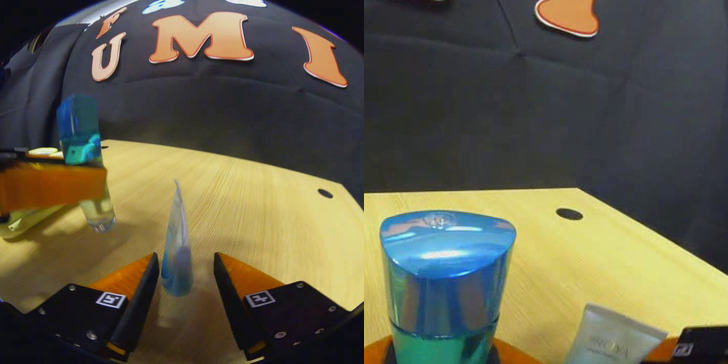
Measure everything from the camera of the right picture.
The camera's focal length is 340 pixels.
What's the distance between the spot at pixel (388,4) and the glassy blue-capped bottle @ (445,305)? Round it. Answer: around 53 cm
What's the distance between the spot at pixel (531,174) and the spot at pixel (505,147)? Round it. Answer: around 11 cm
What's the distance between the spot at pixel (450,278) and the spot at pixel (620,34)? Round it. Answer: around 77 cm
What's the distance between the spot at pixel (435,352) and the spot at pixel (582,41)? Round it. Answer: around 70 cm
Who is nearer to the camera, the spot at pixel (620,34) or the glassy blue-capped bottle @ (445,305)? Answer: the glassy blue-capped bottle @ (445,305)
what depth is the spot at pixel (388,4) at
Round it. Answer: around 41 cm
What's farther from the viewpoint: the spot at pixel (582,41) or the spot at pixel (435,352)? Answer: the spot at pixel (582,41)
